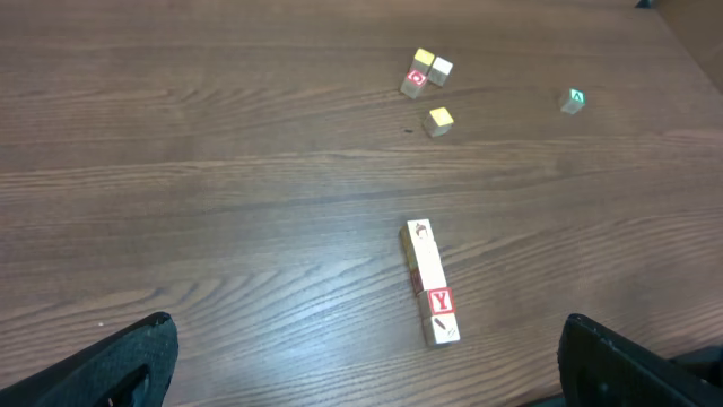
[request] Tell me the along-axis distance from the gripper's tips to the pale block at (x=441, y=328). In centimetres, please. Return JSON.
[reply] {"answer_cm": 24.4}
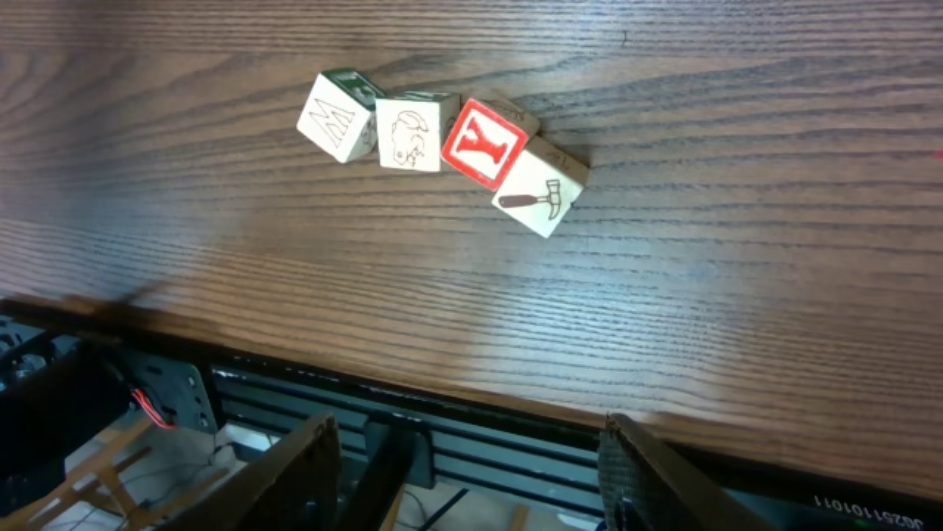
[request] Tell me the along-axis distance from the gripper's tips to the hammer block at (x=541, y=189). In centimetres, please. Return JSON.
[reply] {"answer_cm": 12.7}
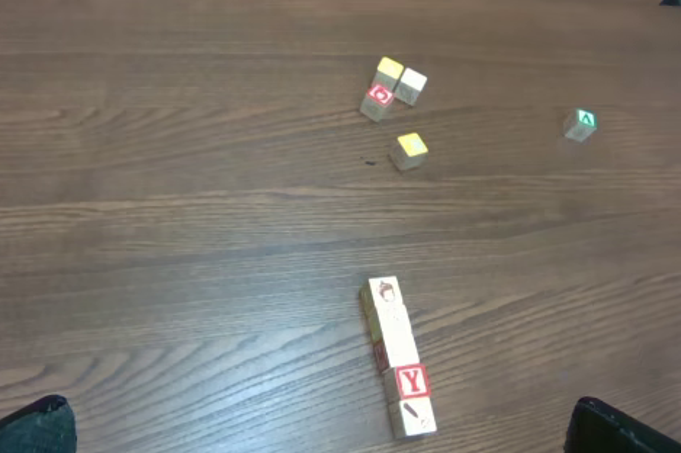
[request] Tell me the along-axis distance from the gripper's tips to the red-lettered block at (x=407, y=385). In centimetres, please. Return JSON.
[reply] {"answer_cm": 26.4}
